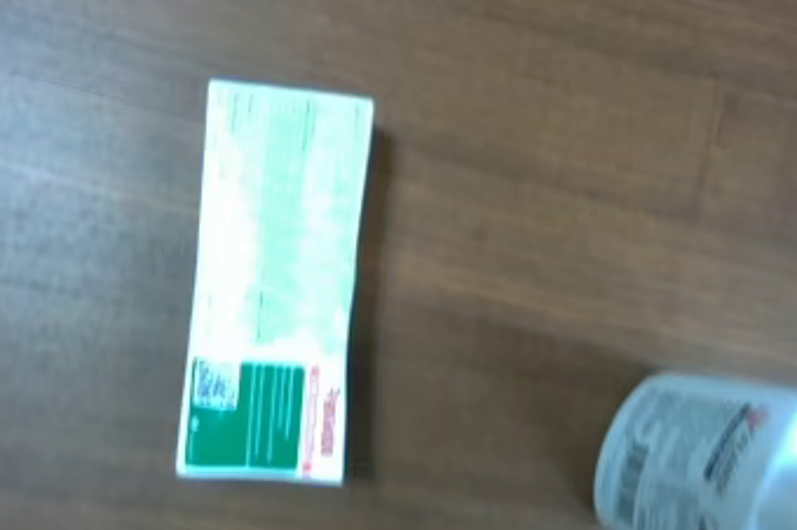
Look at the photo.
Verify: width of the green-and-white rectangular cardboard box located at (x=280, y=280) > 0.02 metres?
Yes.
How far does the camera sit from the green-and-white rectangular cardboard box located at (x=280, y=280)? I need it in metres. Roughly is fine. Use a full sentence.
The green-and-white rectangular cardboard box located at (x=280, y=280) lies at roughly 0.23 metres from the camera.
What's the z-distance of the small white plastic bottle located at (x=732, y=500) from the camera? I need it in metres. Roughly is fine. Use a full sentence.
The camera is separated from the small white plastic bottle located at (x=732, y=500) by 0.19 metres.
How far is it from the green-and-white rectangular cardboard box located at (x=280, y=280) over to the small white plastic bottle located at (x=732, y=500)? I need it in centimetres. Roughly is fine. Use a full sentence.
The 3D distance between the green-and-white rectangular cardboard box located at (x=280, y=280) and the small white plastic bottle located at (x=732, y=500) comes to 14 centimetres.
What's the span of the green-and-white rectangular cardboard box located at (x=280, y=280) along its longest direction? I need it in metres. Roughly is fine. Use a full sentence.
Measured along its longest side, the green-and-white rectangular cardboard box located at (x=280, y=280) is about 0.12 metres.
